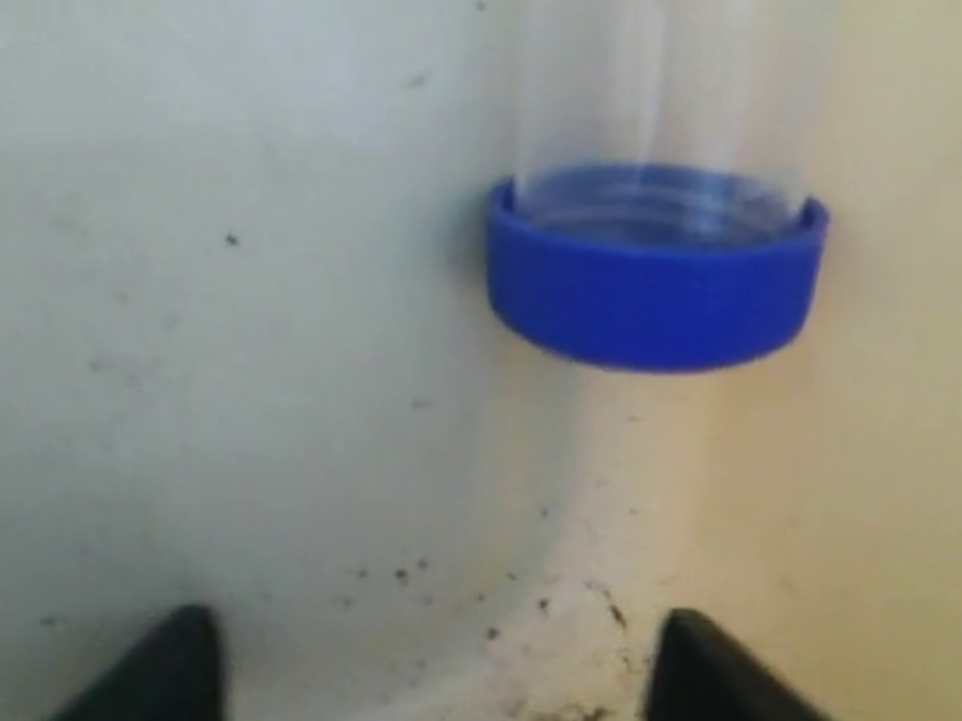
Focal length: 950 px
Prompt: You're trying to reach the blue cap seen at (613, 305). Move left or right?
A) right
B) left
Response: A

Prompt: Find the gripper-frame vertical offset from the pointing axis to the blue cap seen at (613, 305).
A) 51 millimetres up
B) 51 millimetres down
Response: A

